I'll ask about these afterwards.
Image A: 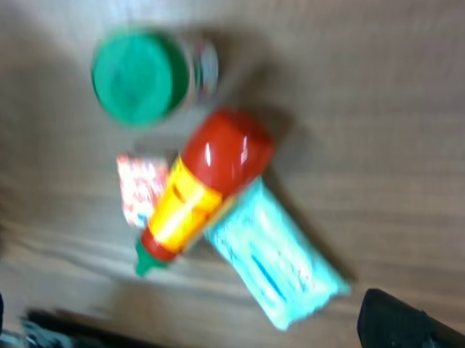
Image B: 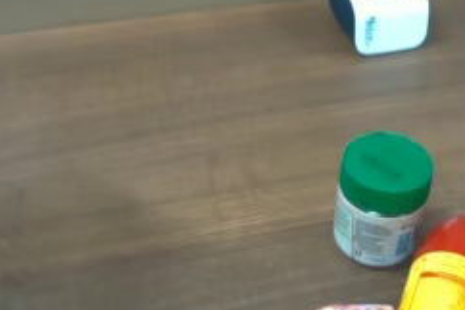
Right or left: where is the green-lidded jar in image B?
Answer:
right
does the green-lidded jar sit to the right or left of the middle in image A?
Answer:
left
